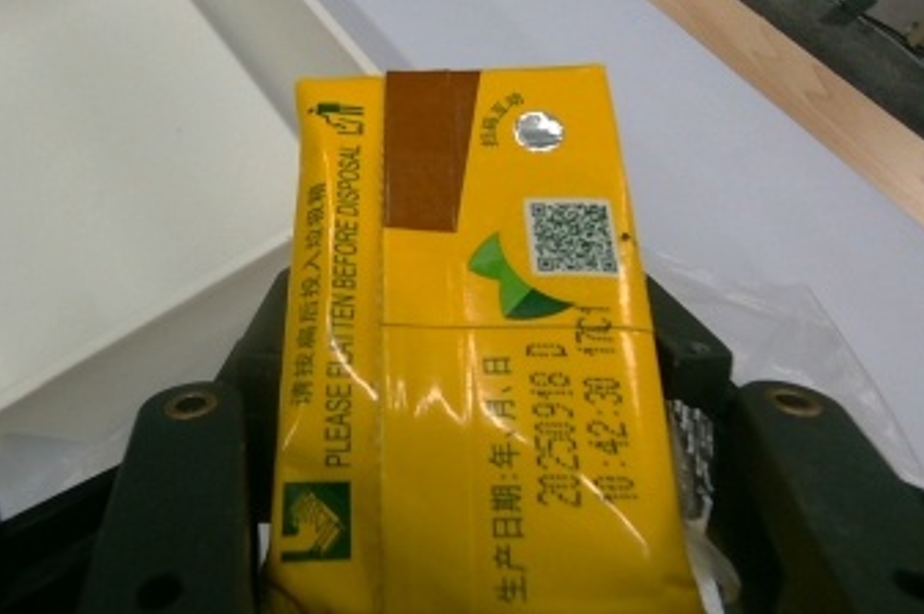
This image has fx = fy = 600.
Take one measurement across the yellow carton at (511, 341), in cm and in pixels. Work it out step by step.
True size ≈ 4.6 cm
Opposite edges: (286, 346), (651, 338)
Apparent size = √((651 − 286)² + (346 − 338)²) = 365 px
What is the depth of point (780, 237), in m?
0.282
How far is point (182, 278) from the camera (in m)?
0.268
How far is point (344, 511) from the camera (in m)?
0.067
